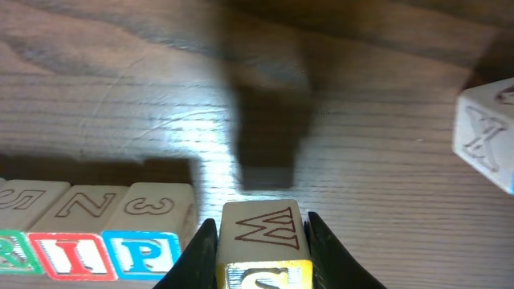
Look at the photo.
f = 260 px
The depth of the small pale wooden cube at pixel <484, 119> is 9 cm.
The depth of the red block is 11 cm.
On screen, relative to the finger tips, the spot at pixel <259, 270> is lower.
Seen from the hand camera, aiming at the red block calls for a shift down.
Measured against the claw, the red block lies left.
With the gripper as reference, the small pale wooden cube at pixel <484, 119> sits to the right.
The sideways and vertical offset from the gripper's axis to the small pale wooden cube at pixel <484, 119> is 8 cm right and 4 cm up.
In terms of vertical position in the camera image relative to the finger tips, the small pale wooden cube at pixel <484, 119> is further up.
